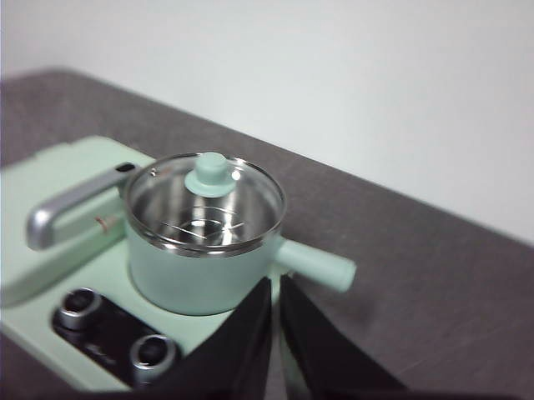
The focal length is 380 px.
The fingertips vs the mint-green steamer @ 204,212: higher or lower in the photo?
lower
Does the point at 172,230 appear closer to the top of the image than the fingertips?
yes
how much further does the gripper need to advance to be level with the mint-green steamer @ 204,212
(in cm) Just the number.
29.3
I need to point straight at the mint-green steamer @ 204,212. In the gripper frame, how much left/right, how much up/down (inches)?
3.1 to the left / 3.9 down
